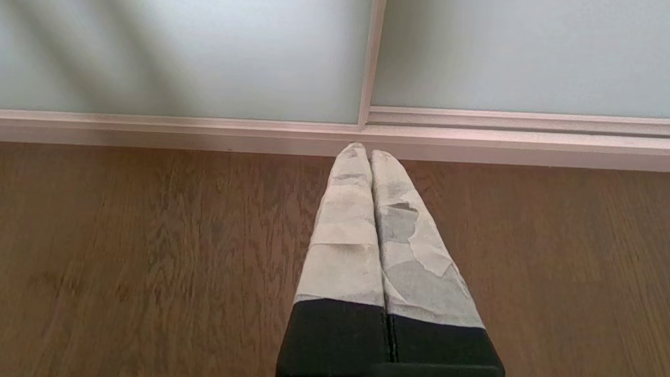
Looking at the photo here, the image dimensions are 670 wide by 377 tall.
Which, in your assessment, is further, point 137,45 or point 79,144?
point 79,144

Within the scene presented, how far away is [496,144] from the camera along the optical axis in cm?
73.4

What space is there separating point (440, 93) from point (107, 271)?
1.967 feet

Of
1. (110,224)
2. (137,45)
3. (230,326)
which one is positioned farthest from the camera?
(110,224)

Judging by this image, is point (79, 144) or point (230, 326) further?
point (79, 144)

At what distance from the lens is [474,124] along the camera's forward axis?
69.2 cm

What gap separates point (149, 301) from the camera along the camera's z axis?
0.666 m

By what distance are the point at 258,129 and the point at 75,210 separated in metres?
0.351

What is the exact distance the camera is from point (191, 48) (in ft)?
1.858

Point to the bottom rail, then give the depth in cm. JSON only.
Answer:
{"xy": [168, 125], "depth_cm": 72.7}

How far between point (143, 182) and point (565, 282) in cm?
74.2

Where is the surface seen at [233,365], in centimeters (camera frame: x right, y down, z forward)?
(-15.3, 26.5, 63.2)

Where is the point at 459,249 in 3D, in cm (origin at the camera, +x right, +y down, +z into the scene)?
(20.8, 10.2, 71.6)

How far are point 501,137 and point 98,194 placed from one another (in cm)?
70.6

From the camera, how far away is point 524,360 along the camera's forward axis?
649 mm

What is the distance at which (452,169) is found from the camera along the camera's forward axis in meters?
0.776

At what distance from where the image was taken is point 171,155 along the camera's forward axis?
0.773 m

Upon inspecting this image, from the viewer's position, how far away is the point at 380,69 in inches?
23.05
